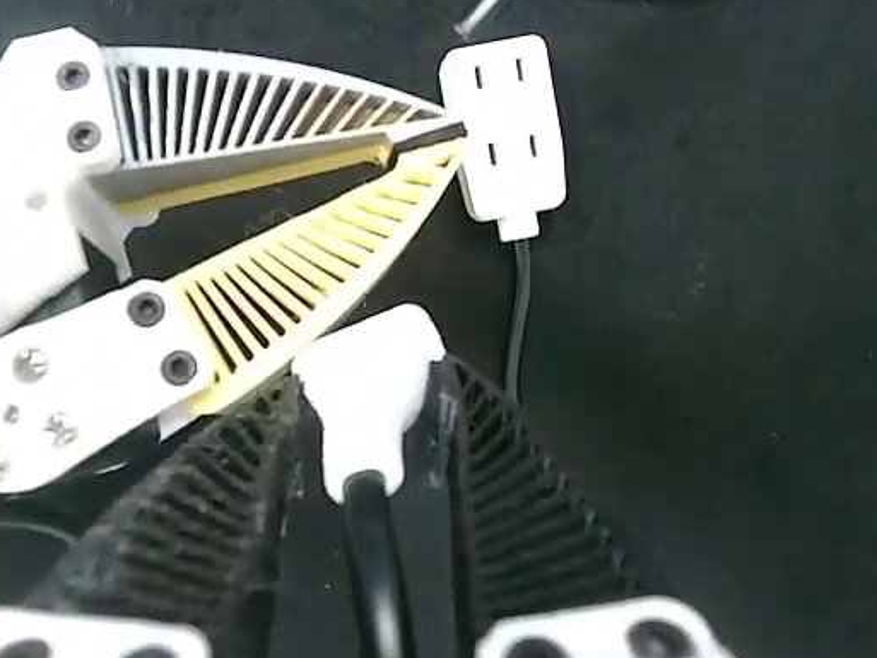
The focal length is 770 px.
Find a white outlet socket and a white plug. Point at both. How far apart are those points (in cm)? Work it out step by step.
White outlet socket: at (506, 125), depth ≈ 21.7 cm
White plug: at (368, 373), depth ≈ 12.9 cm
Offset in the image plane ≈ 6.8 cm
Depth offset = 21.7 - 12.9 = 8.8 cm
Total distance = √(offset in the image plane² + depth offset²) = √(6.8² + 8.8²) = 11.1 cm
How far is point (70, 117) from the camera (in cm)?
12.3
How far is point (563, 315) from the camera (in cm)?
24.8
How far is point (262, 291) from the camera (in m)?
0.13
